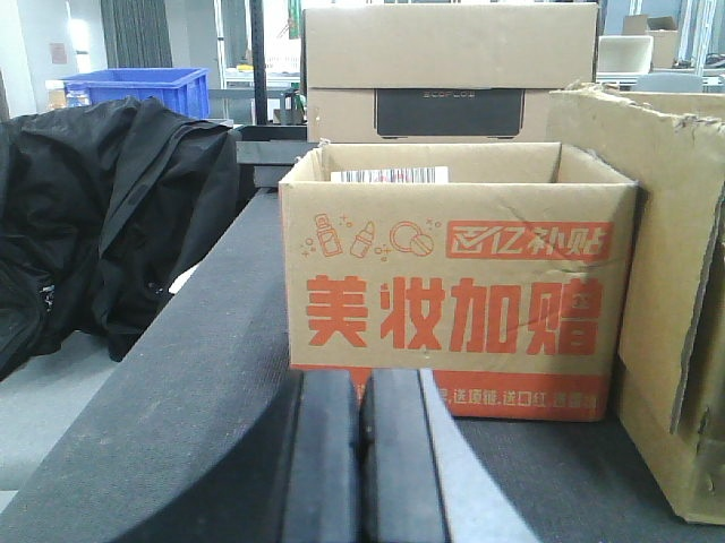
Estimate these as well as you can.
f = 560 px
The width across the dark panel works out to 0.069 m.
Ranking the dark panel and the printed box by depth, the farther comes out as the dark panel.
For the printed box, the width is 0.197 m.
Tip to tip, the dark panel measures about 0.229 m.
